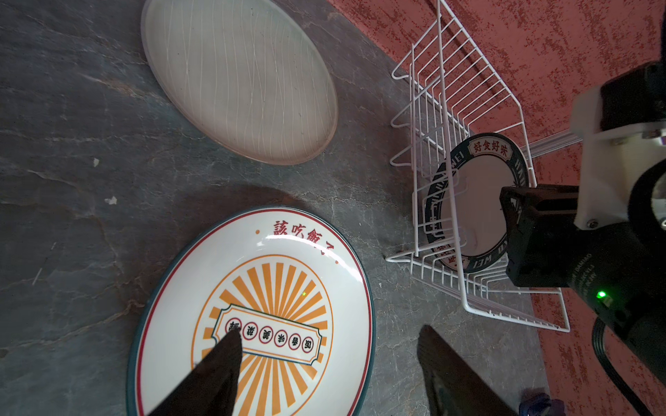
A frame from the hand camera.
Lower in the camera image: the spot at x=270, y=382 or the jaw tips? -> the spot at x=270, y=382
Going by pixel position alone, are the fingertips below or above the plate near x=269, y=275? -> below
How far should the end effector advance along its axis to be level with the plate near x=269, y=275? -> approximately 10.3 cm
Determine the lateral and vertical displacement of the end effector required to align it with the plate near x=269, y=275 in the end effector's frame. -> left 5.6 cm, then down 6.1 cm
